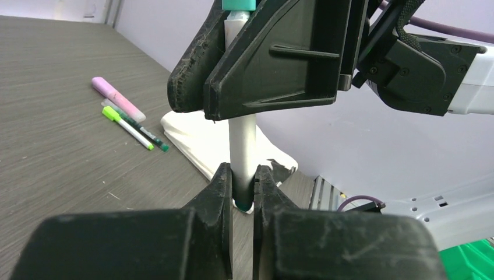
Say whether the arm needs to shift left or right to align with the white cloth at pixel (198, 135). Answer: Left.
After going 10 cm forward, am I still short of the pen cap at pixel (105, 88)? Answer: Yes.
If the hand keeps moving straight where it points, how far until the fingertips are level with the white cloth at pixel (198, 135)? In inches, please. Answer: 8.8 in.
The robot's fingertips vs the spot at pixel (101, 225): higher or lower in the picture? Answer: Higher.
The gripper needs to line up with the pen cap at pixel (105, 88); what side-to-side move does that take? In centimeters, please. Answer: Left 25.0 cm.
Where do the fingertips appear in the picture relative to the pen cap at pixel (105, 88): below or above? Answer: Below.
